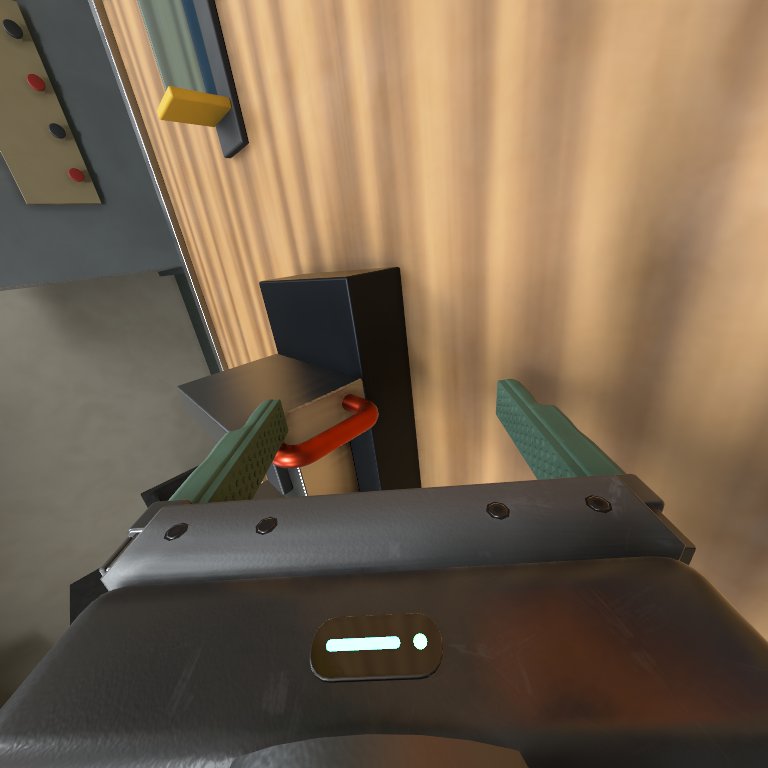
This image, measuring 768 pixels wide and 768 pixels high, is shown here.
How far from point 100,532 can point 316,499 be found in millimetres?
5550

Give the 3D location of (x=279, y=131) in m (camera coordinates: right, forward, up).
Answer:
(-0.088, 0.262, 0.212)

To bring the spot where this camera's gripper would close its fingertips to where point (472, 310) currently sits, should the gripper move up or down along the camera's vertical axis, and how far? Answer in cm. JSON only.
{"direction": "up", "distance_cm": 5.8}

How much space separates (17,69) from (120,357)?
2691mm

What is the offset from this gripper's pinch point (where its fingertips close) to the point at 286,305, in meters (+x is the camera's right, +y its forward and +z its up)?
(-0.083, 0.095, 0.077)

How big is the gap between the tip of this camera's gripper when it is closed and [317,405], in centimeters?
5.5

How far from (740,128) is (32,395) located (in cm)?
496.6

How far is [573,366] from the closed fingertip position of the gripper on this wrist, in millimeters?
99

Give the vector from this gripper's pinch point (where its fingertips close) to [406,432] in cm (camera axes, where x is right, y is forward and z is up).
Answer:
(1.7, 10.2, -2.9)

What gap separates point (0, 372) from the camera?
310.0 centimetres

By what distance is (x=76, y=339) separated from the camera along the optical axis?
342.7 cm

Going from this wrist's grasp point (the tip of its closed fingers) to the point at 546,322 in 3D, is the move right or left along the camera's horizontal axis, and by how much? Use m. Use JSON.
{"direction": "right", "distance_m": 0.084}

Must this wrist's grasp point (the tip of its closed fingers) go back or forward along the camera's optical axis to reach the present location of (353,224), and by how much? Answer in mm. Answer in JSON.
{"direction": "forward", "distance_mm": 77}

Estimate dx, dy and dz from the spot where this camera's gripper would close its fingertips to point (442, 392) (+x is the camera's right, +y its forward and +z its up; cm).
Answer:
(4.2, 7.4, 0.5)

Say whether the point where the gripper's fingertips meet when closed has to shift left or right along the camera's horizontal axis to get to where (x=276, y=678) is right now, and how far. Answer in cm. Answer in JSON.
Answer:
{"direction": "left", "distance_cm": 1.7}

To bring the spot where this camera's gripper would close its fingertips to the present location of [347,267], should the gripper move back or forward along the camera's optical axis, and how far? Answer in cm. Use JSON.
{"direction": "forward", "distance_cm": 10.0}

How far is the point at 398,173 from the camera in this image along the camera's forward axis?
19.7 cm

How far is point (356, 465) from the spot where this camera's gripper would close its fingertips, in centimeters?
12.8

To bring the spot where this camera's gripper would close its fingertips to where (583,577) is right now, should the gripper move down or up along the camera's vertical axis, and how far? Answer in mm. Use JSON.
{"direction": "down", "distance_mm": 20}

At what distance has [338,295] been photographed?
0.204 m
